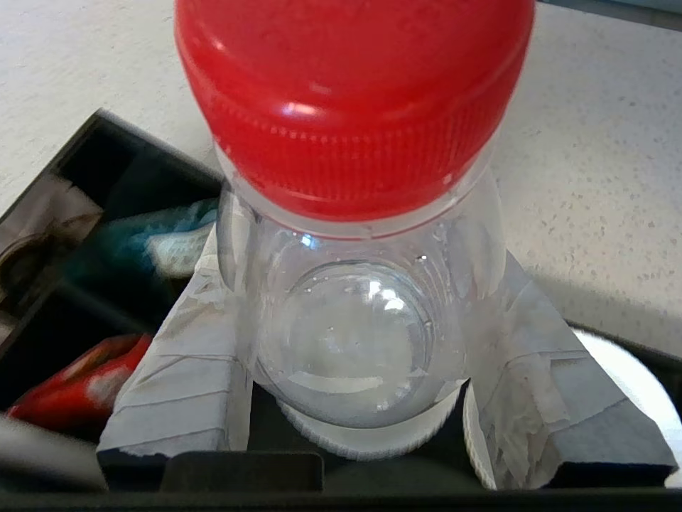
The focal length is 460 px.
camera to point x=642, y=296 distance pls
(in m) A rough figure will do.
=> approximately 0.28 m
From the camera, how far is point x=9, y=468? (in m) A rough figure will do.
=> approximately 0.18 m
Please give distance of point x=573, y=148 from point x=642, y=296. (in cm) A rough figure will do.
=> approximately 11 cm
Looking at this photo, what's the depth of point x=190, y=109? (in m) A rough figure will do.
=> approximately 0.35 m
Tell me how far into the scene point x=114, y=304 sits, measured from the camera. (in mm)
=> approximately 209 mm
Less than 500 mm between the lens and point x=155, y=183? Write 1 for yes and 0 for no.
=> 1
